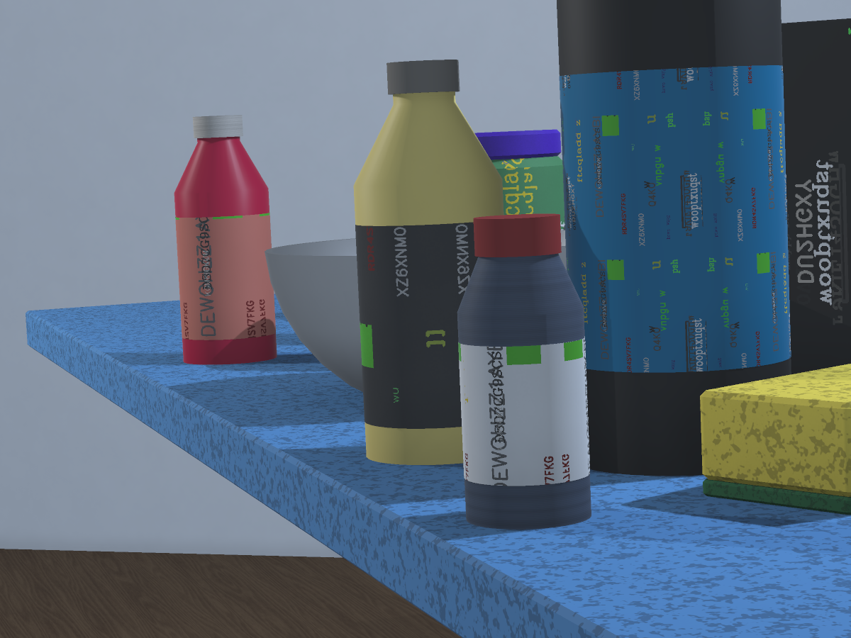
how far pixel (487,161) from the bottle seen at (523,379)
Use inches.
7.0

What's the camera depth reading for pixel (487,161)? Use inches.
33.7

Given pixel (274,228) and pixel (794,153), return the one closer to the camera.
pixel (794,153)

If I'm looking through this camera, how far away is the bottle seen at (523,379)? Use inches.
27.6

From the camera, how far is pixel (200,320)? Use inches.
49.2

Find the distance between pixel (462,273) and pixel (200,320). Use inches.
17.2

Is pixel (140,524) less than 400 inches out from the lens? Return a boolean.
true

Using depth, how far is pixel (140,524) from pixel (456,397)? Use inches.
141.3

